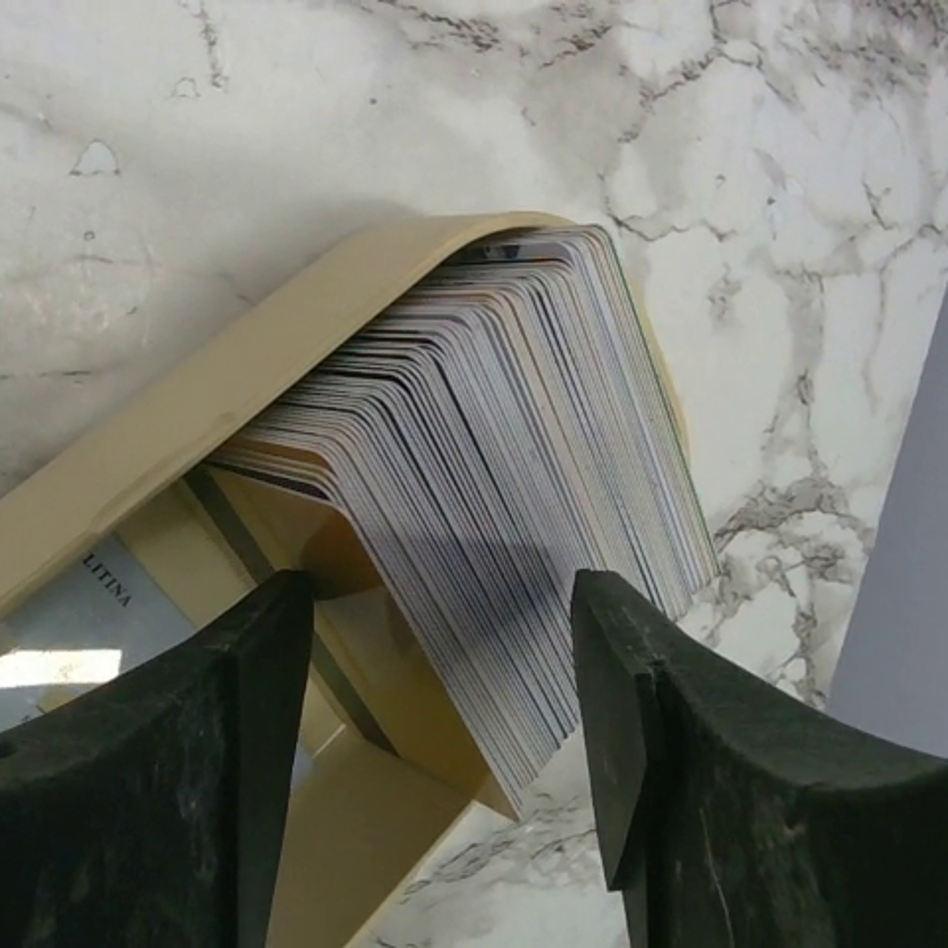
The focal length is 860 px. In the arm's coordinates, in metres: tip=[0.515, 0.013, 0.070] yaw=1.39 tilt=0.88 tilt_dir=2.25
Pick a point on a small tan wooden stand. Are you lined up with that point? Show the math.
Small tan wooden stand: pixel (36, 524)
Where the gripper would land if it went straight down: (445, 585)
Gap right in the picture ≈ -0.059 m
Gap up in the picture ≈ 0.018 m
Picture right, in the arm's axes = (cos(yaw), sin(yaw)) = (cos(1.39), sin(1.39)) = (0.180, 0.984)
Picture up, in the arm's axes = (-sin(yaw), cos(yaw)) = (-0.984, 0.180)
Move = gap right × picture right + gap up × picture up = -0.059 × (0.180, 0.984) + 0.018 × (-0.984, 0.180) = (-0.028, -0.055) m
Target = tip + move = (0.515, 0.013) + (-0.028, -0.055) = (0.487, -0.042) m
Distance to move = √((-0.028)² + (-0.055)²) = 0.062 m
Lined up (within 0.02 m)? 0.062 ≥ 0.02, so no
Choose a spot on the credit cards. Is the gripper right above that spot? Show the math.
Credit cards: pixel (510, 474)
Where the gripper would land if it went straight down: (445, 585)
Gap right in the picture ≈ 0.009 m
Gap up in the picture ≈ 0.020 m
Picture right, in the arm's axes = (cos(yaw), sin(yaw)) = (cos(1.39), sin(1.39)) = (0.180, 0.984)
Picture up, in the arm's axes = (-sin(yaw), cos(yaw)) = (-0.984, 0.180)
Move = gap right × picture right + gap up × picture up = 0.009 × (0.180, 0.984) + 0.020 × (-0.984, 0.180) = (-0.018, 0.012) m
Target = tip + move = (0.515, 0.013) + (-0.018, 0.012) = (0.497, 0.025) m
Distance to move = √((-0.018)² + 0.012²) = 0.022 m
Lined up (within 0.02 m)? 0.022 ≥ 0.02, so no
